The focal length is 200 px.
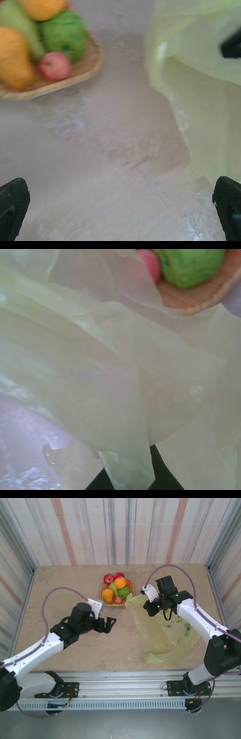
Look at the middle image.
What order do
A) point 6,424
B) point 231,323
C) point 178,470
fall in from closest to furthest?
1. point 178,470
2. point 231,323
3. point 6,424

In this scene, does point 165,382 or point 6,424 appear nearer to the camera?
point 165,382

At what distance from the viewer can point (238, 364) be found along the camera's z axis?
23.4cm

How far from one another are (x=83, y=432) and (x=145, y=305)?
185 millimetres

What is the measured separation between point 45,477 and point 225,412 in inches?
9.19

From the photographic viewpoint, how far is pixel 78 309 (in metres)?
0.28

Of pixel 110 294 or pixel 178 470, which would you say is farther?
pixel 110 294

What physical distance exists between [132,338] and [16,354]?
165mm

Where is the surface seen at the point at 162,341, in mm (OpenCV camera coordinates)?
(54, -36, 253)

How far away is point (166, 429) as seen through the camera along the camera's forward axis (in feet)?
0.77

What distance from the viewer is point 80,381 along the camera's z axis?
0.27 metres

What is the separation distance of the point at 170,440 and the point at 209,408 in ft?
0.19

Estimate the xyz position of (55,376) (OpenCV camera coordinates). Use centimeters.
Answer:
(-8.8, 1.0, 27.3)

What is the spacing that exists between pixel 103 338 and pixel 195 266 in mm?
139

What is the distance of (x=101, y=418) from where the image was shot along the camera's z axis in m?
0.25

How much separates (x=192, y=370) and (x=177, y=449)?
0.311ft

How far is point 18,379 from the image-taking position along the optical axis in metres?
0.28

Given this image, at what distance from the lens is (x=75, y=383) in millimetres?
267

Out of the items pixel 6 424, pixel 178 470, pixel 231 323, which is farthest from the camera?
pixel 6 424

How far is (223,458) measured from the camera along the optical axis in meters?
0.21

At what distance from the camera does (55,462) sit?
0.829ft

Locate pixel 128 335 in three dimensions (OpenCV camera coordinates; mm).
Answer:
(11, -45, 263)
